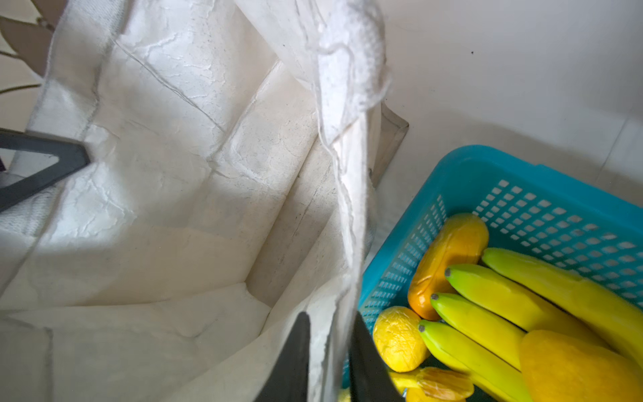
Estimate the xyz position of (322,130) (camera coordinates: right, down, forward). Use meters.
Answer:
(-0.003, -0.029, 0.106)

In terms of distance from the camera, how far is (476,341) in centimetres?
20.9

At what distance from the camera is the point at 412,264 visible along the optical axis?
257 mm

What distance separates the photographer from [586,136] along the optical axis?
259 millimetres

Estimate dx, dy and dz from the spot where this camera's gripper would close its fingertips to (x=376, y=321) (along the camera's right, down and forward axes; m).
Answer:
(0.055, 0.085, 0.166)

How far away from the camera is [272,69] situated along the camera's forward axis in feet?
0.894

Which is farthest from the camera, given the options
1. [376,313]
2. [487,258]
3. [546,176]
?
[376,313]

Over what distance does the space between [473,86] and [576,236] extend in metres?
0.216

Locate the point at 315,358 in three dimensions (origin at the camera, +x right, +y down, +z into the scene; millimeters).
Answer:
(-5, 57, 84)

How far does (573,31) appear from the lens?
0.955 ft

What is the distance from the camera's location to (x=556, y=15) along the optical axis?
0.996 feet

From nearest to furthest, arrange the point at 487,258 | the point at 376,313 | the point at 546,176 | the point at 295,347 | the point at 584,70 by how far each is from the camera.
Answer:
the point at 295,347 → the point at 546,176 → the point at 487,258 → the point at 376,313 → the point at 584,70

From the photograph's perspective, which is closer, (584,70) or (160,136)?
(160,136)

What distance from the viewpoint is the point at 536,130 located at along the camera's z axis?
277 millimetres

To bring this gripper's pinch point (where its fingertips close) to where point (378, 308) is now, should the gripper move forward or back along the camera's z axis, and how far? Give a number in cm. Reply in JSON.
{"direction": "forward", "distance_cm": 15.3}

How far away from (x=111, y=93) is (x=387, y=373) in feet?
0.889

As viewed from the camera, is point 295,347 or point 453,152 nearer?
point 295,347

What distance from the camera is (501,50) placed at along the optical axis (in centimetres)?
31.7

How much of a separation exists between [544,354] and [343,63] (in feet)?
0.768

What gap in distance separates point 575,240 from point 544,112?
0.167 metres

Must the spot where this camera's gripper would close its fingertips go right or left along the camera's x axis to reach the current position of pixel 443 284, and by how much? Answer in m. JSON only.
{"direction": "right", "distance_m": 0.116}

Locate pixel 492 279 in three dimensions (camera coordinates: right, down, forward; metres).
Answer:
(0.150, 0.073, 0.209)

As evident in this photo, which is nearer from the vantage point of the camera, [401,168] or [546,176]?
[546,176]

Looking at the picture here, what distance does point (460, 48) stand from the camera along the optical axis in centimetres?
33.8

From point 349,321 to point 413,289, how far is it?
18.9 cm

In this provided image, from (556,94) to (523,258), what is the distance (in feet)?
0.701

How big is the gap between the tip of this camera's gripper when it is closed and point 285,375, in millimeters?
35
